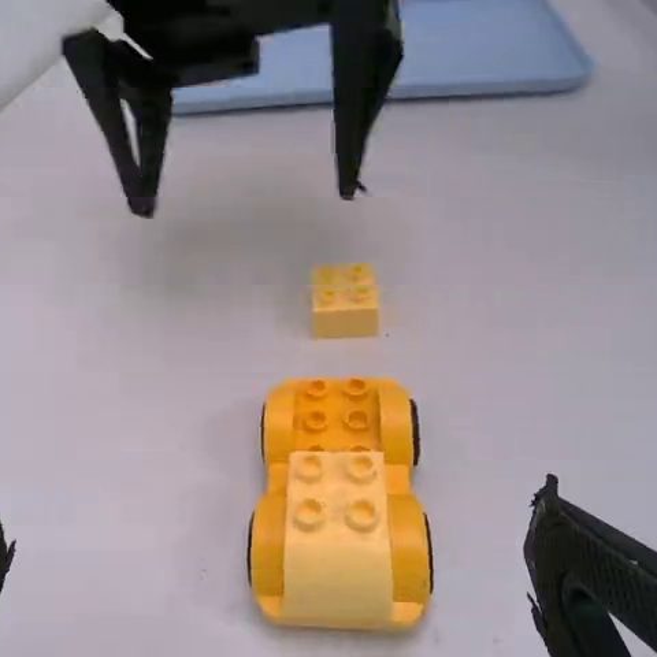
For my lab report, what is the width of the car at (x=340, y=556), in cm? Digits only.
5.5

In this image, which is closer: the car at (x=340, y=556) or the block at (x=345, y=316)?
car

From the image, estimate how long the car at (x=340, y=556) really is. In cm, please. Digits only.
9.6

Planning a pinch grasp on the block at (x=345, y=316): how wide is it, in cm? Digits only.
3.3

